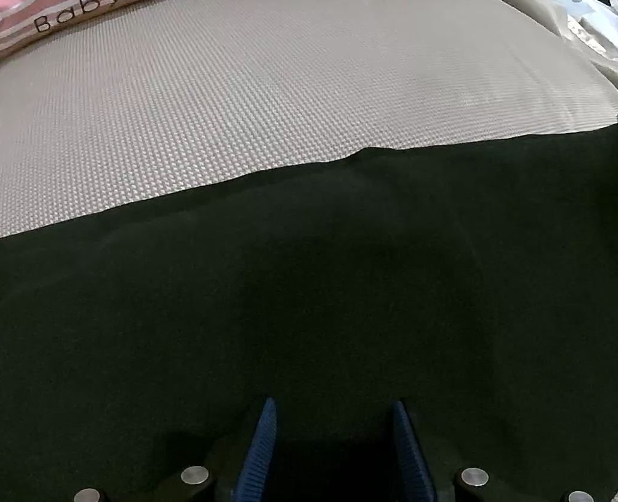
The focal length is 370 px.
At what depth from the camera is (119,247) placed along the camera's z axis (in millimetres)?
144

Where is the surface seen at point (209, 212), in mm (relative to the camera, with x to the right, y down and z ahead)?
(-43, -17, 155)

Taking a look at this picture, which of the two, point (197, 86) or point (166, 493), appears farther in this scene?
point (197, 86)

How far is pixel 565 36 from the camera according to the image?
16.55 inches

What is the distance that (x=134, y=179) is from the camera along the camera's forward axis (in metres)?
0.17

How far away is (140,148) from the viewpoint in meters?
0.18

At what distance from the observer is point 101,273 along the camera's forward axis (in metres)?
0.14

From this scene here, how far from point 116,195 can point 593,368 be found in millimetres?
247

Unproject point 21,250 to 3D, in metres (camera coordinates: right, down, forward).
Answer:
(-0.136, -0.007, 0.136)

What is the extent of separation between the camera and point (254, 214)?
15.6 cm

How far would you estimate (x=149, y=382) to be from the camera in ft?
0.39

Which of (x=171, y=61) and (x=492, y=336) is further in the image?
(x=171, y=61)

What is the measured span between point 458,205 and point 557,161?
0.358ft

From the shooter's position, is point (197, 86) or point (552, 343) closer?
point (552, 343)

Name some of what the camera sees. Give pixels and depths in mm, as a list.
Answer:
- black pants (330, 276): 145 mm

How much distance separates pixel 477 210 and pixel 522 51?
0.28 meters

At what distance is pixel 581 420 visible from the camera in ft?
0.39

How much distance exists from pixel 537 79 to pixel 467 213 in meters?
0.23
